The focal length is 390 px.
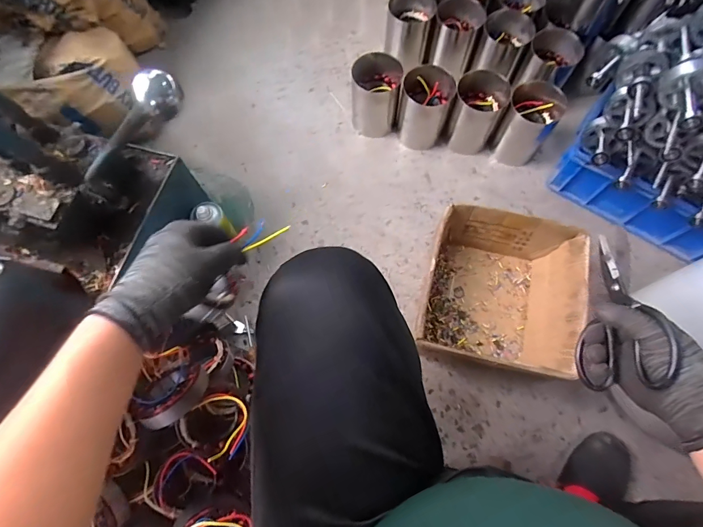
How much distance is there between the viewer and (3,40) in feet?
2.73

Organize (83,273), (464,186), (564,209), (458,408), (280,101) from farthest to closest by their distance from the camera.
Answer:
(280,101), (464,186), (564,209), (458,408), (83,273)

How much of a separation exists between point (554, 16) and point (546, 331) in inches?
32.70

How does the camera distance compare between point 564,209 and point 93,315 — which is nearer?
point 93,315

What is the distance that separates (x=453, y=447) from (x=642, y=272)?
579 millimetres

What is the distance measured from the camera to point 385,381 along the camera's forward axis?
37.2 centimetres

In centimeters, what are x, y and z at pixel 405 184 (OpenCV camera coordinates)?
(13.7, -20.0, 98.2)

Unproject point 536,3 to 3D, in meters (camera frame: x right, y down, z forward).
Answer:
(0.473, -0.667, 0.996)

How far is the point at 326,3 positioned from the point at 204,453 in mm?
1341

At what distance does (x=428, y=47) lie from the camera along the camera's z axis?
40.31 inches

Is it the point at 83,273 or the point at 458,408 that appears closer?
the point at 83,273

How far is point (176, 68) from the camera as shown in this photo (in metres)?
1.07

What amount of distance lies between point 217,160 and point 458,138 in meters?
0.61

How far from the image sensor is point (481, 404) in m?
0.79

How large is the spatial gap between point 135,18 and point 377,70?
67.6 cm

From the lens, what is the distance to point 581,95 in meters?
1.02

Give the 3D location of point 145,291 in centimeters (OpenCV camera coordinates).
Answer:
(-17.2, 2.3, 32.4)

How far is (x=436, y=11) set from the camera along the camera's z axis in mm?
974

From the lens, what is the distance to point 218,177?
984mm

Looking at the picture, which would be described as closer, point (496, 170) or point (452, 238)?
point (452, 238)

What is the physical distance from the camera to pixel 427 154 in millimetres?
999

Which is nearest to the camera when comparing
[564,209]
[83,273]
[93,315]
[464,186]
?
[93,315]

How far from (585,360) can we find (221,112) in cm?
97.8
